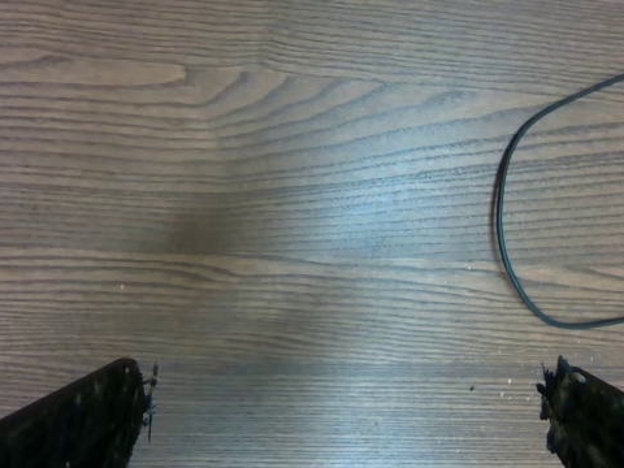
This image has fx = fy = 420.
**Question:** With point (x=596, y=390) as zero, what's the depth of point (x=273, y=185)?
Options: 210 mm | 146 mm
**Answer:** 210 mm

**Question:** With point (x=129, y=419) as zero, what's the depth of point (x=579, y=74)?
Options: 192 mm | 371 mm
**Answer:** 192 mm

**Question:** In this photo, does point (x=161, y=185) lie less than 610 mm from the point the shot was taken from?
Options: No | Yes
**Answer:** Yes

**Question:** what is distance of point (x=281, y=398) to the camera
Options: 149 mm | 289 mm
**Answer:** 289 mm

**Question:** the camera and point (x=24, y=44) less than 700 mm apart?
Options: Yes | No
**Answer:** Yes

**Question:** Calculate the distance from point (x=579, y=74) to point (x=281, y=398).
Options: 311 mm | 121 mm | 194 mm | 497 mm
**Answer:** 311 mm

